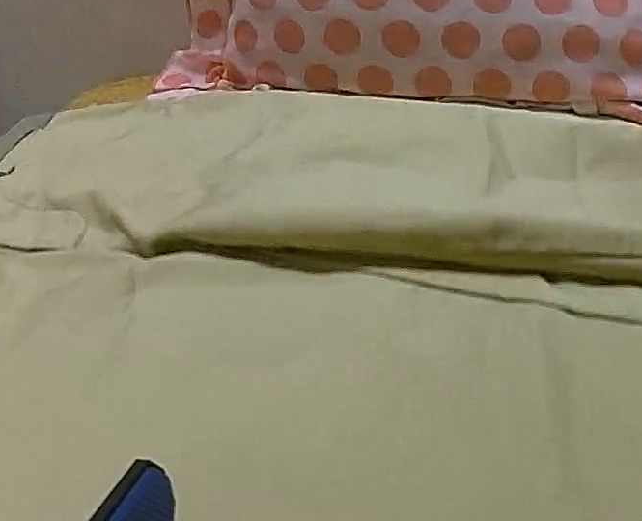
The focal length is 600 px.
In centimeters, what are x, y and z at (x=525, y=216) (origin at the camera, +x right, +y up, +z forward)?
(8.2, 1.8, 22.9)

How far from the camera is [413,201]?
245 millimetres

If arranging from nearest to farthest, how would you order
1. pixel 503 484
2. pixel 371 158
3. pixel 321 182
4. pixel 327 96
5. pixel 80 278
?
pixel 503 484 → pixel 80 278 → pixel 321 182 → pixel 371 158 → pixel 327 96

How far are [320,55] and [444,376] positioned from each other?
332 millimetres

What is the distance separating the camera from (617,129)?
0.336 m

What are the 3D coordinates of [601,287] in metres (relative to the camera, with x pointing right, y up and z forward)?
(0.111, -0.010, 0.216)

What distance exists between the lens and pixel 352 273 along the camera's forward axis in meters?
0.235

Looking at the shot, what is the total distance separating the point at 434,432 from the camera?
0.166 meters

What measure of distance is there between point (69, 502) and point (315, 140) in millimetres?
251

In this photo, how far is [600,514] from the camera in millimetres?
133

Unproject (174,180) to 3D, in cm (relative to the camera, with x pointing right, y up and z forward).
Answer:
(-7.8, 4.2, 30.7)

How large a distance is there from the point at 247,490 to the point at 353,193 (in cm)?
14.6

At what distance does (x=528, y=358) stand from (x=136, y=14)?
23.50 inches

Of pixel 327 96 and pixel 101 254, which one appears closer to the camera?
pixel 101 254

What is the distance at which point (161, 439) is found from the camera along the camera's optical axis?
17.2cm

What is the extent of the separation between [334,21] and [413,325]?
30.5cm

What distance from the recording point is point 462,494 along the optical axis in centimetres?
14.7

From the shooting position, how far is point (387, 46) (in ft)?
1.405

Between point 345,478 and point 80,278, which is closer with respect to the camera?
point 345,478

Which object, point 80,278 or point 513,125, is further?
point 513,125

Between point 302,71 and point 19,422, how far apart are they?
0.357 meters

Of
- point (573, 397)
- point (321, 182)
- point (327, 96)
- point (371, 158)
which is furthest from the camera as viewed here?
point (327, 96)

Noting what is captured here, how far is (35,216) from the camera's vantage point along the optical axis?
0.960 feet
